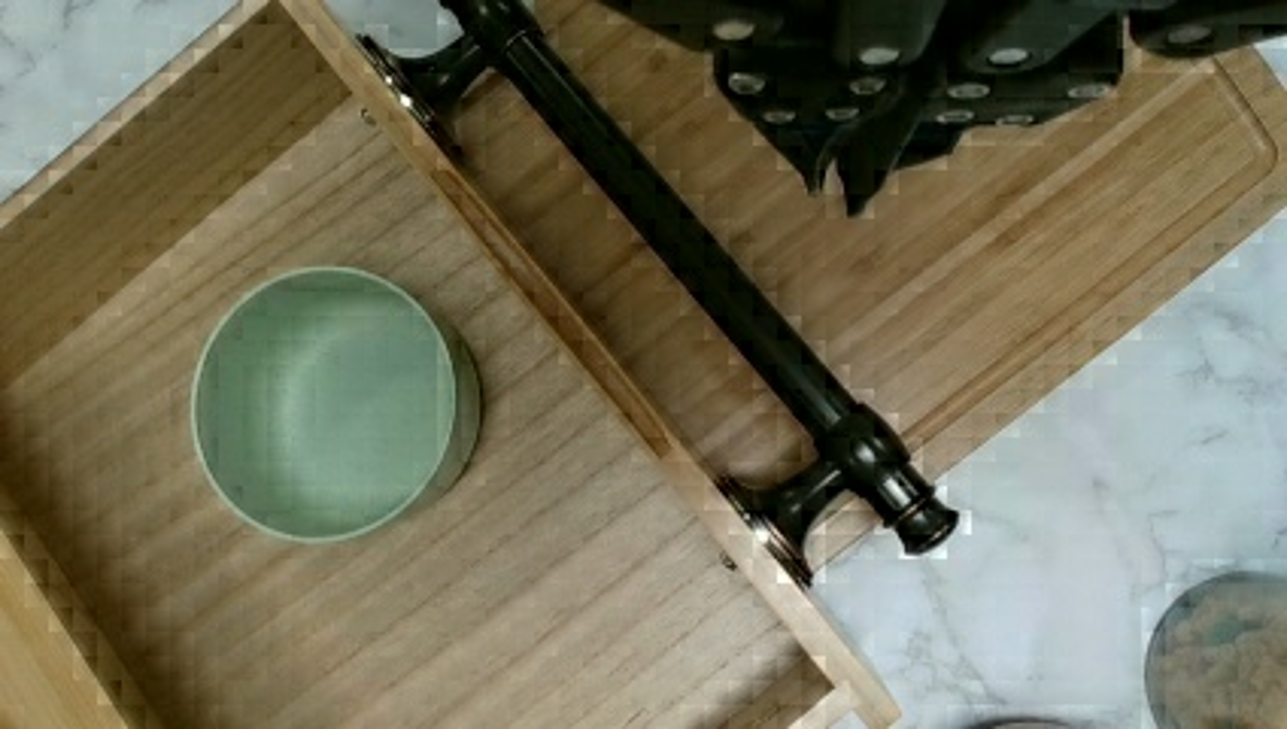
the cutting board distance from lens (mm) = 421
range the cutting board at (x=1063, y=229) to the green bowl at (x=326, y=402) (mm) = 338
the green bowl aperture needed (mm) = 112
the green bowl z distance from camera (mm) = 418
